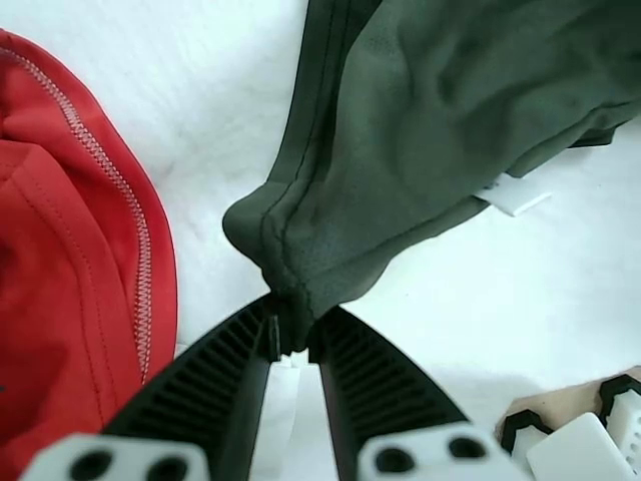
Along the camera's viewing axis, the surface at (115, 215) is 216 millimeters out.
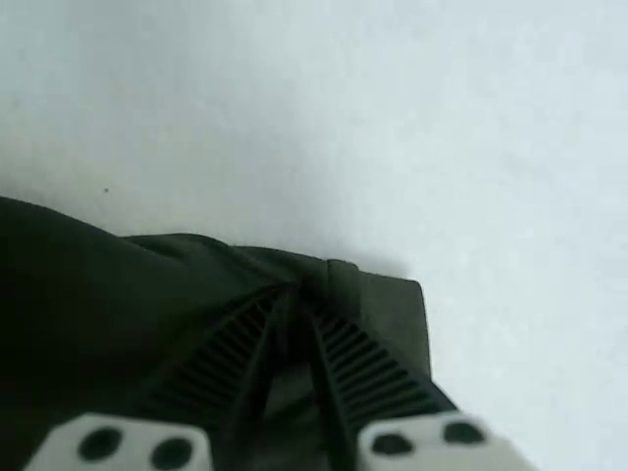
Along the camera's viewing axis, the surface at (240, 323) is 109 millimeters out.
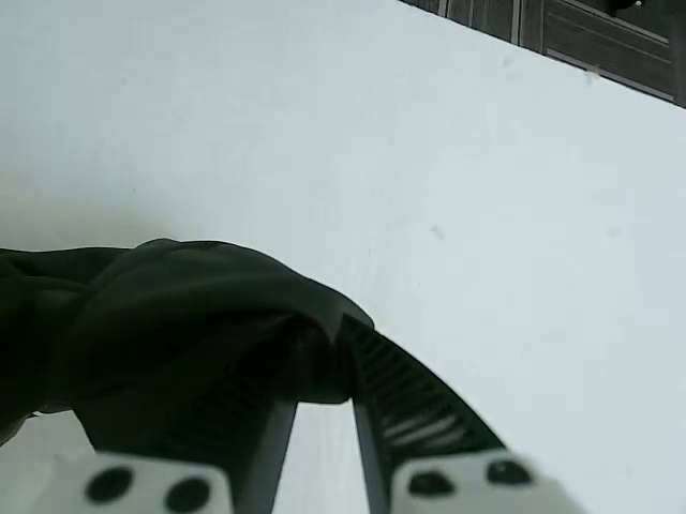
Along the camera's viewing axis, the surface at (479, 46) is 384 millimeters out.
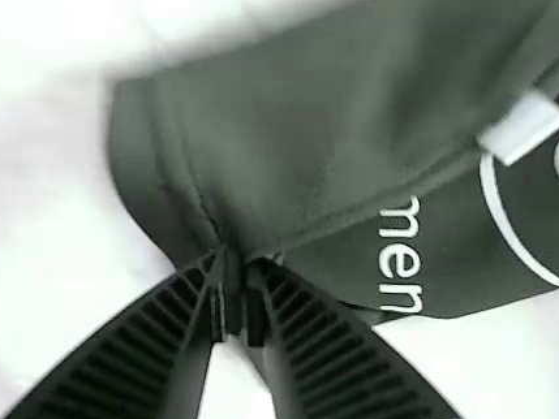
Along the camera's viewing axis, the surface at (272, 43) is 194 millimeters out.
